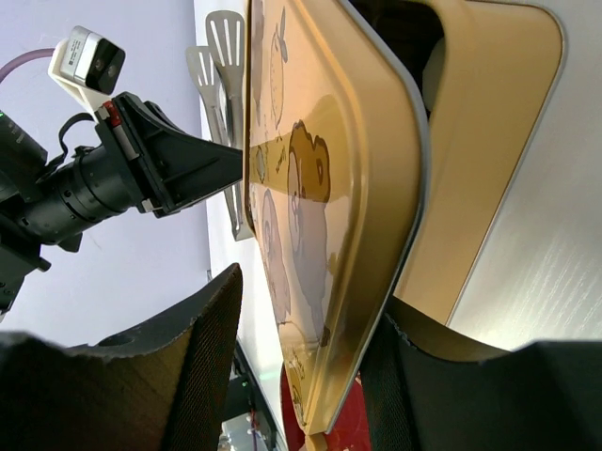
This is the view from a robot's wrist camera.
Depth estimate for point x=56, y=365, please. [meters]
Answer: Around 0.04 m
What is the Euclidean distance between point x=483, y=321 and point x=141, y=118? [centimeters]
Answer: Around 28 cm
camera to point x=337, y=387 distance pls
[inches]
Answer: Around 4 in
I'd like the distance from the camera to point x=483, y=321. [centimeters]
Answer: Around 18 cm
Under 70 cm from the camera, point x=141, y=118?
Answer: Yep
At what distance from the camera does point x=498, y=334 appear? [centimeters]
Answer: Around 17 cm
